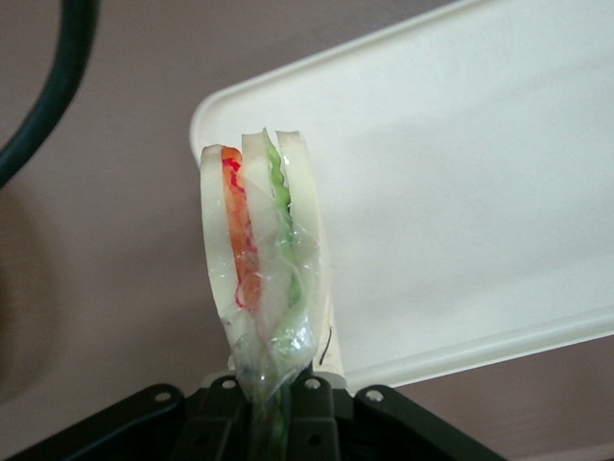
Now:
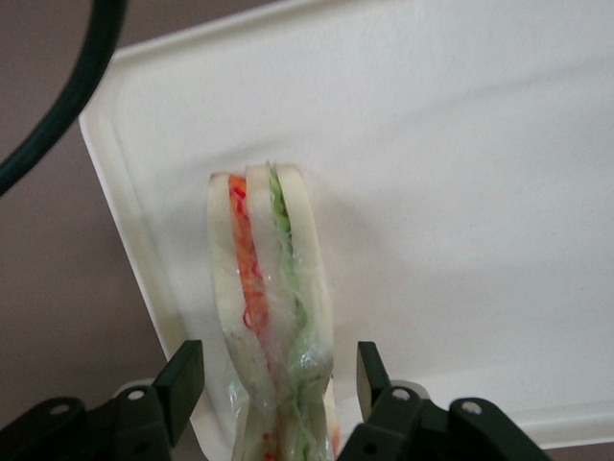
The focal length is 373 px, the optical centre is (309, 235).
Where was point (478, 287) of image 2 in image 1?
[484, 234]
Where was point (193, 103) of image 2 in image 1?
[270, 122]
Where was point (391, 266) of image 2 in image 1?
[420, 225]
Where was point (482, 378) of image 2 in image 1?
[494, 303]
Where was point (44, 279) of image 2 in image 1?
[161, 263]
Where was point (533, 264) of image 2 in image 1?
[522, 213]
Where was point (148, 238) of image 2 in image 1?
hidden
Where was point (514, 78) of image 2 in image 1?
[494, 83]
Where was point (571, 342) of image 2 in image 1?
[556, 268]
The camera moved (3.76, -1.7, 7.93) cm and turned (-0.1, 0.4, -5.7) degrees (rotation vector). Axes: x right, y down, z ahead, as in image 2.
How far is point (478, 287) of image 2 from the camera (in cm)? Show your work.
Match in image 1: (484, 234)
Lens distortion: small
Corrected for the turn = (484, 234) rotated by (0.1, -0.4, 5.7) degrees = (480, 251)
Parallax in y = 251 - 287 = -36 px
Pixels from centre = 251 - 235 = 16 px
Depth = (focal length * move down - pixels from centre * move ahead) / parallax = (373 * (-1.7) - 16 * 7.93) / (-36) = (-634.1 - 126.88) / (-36) = -760.98 / (-36) = 21.1 cm
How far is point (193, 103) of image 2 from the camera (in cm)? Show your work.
Match in image 1: (270, 122)
Lens distortion: small
Corrected for the turn = (270, 122) rotated by (0.1, -0.4, 5.7) degrees = (279, 118)
Parallax in x = 279 - 193 = 86 px
Pixels from centre = 279 - 309 = -30 px
Depth = (focal length * move right - pixels from centre * move ahead) / parallax = (373 * 3.76 - (-30) * 7.93) / 86 = (1402.48 - (-237.9)) / 86 = 1640.38 / 86 = 19.1 cm
